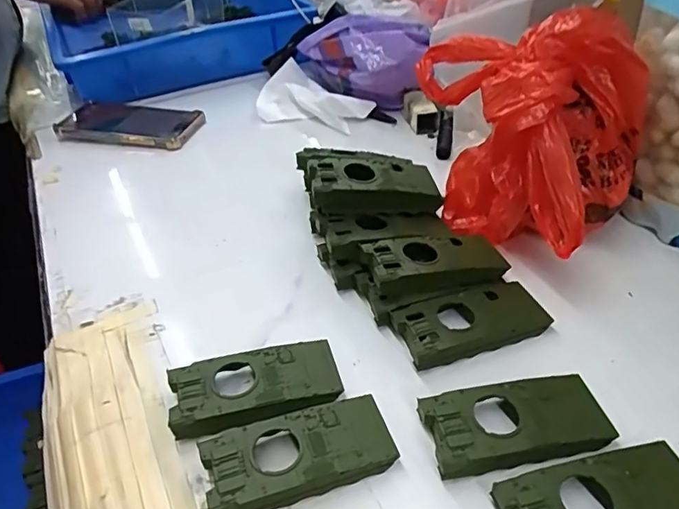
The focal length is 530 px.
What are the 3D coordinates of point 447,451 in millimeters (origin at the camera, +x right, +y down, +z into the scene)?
(59, 107, 285)

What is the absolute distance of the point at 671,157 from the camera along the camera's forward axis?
0.412m

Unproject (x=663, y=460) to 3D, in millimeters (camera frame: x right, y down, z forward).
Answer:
(175, 112, 282)

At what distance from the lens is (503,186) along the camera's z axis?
0.391 m

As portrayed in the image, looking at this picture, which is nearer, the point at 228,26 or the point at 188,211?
the point at 188,211

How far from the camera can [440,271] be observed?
0.375 meters

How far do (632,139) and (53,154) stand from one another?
610 millimetres

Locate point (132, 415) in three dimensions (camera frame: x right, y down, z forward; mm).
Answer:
(-130, 101, 333)

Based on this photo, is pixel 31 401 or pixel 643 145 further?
pixel 31 401

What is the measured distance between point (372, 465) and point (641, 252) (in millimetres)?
297

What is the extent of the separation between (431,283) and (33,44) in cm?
87.4

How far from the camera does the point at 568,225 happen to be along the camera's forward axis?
36.3cm

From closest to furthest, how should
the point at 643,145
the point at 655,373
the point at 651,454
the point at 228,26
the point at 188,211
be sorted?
the point at 651,454 < the point at 655,373 < the point at 643,145 < the point at 188,211 < the point at 228,26

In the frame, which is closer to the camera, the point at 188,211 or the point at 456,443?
the point at 456,443

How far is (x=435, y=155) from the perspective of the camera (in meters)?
0.579

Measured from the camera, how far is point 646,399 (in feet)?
1.054

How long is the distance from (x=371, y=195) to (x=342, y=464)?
21.3cm

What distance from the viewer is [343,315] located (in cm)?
39.5

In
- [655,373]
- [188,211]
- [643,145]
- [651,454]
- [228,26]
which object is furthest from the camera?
[228,26]

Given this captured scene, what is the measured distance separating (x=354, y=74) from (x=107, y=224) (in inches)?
12.68

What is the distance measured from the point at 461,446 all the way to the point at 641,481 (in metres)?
0.092

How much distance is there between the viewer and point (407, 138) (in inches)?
24.25

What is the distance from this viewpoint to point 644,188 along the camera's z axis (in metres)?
0.436
